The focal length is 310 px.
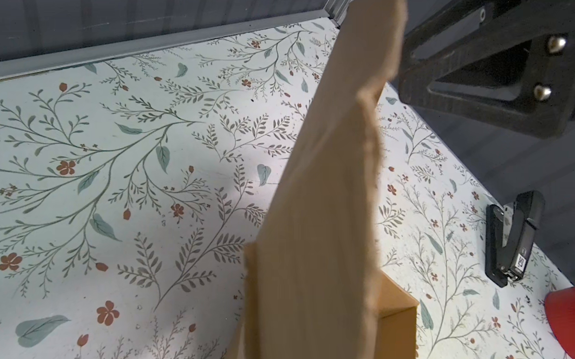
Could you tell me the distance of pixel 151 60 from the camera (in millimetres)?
382

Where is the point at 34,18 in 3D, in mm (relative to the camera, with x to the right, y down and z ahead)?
(-264, -156, 305)

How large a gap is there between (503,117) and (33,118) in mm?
362

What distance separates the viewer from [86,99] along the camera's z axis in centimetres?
31.1

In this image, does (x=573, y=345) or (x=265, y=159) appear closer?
(x=265, y=159)

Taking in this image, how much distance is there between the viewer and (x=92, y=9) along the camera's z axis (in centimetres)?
34.6

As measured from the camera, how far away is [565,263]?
2.131 ft

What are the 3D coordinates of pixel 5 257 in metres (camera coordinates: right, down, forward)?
(-0.215, 0.055, 0.207)

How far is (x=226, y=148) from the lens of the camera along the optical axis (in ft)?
1.21

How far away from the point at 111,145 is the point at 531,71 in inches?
12.61

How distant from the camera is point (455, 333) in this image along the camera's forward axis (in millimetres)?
395

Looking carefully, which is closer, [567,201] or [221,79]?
[221,79]

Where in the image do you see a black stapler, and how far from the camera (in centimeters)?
(512, 241), 49.4 centimeters

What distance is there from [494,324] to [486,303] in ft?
0.09

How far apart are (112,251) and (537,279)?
62.2cm

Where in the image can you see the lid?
(323,265)

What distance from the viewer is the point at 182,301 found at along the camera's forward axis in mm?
256

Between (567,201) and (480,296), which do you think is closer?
(480,296)

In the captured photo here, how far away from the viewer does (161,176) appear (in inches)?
12.10
